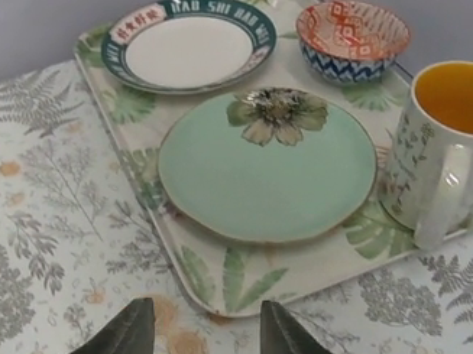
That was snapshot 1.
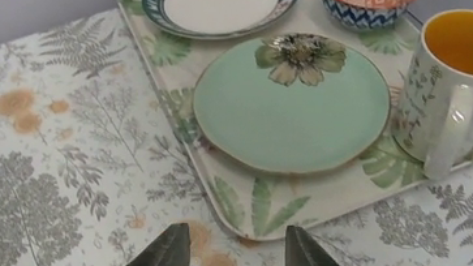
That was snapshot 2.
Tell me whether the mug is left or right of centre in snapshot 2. right
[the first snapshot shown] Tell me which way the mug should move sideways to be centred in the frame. left
